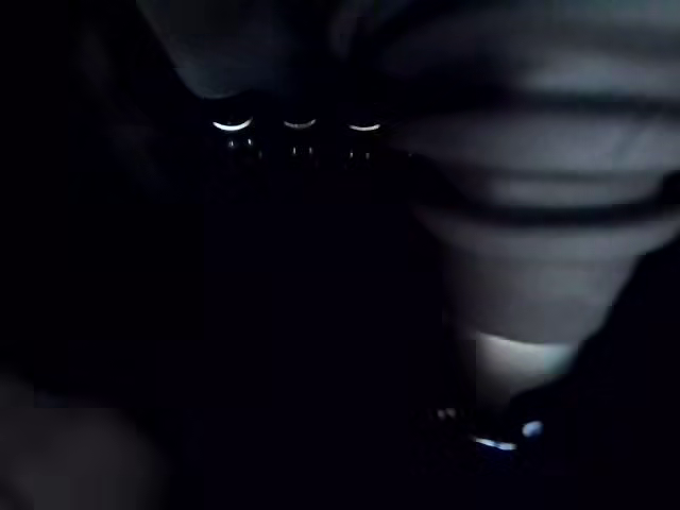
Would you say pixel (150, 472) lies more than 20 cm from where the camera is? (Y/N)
N
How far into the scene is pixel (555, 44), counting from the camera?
3.9 cm
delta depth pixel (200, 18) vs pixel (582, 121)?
3.3 cm
